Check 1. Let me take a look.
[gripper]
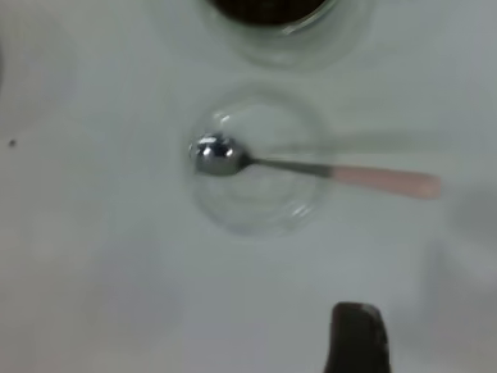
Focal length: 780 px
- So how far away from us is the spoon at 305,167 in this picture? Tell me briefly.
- Roughly 46.3 cm.
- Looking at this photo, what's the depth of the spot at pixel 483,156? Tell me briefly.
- That's 44.5 cm.
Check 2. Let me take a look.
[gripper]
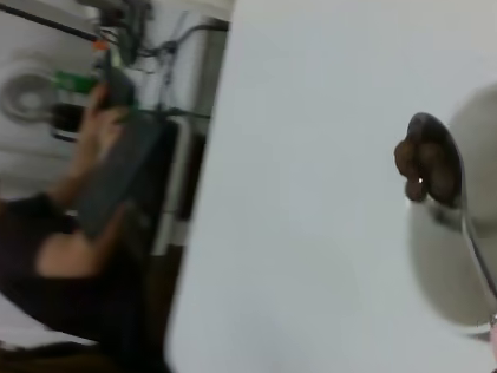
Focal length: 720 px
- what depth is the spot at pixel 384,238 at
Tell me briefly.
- Roughly 42.8 cm from the viewpoint.
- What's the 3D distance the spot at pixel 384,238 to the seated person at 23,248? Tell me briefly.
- Just about 142.4 cm.
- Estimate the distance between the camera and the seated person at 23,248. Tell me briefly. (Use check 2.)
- Approximately 171.1 cm.
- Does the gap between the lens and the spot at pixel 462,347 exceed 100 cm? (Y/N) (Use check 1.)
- N.
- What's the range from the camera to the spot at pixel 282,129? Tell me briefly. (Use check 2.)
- About 60.4 cm from the camera.
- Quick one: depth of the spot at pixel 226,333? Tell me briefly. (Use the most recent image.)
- Roughly 65.5 cm.
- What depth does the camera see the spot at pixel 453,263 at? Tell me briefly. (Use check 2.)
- I'd say 22.7 cm.
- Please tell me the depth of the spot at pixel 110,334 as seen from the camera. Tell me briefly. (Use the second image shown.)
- Roughly 166.6 cm.
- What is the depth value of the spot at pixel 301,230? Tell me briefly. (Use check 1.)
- Approximately 46.0 cm.
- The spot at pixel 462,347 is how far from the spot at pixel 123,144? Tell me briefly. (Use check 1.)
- Approximately 23.2 cm.
